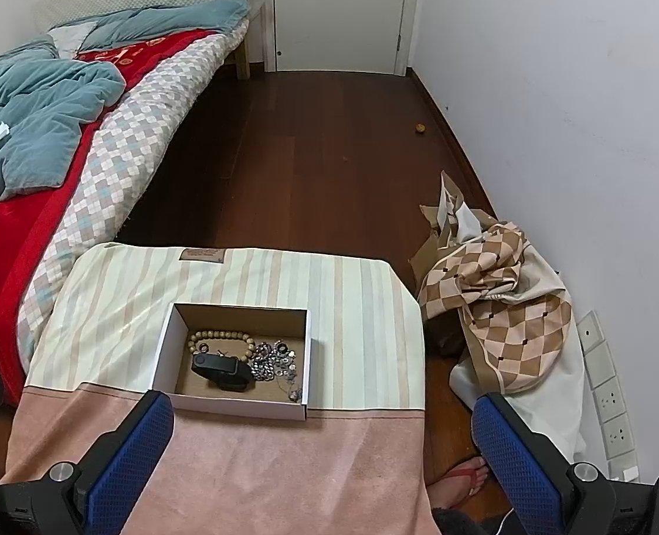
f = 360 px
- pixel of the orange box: not found
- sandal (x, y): (474, 477)
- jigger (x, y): no jigger in this image
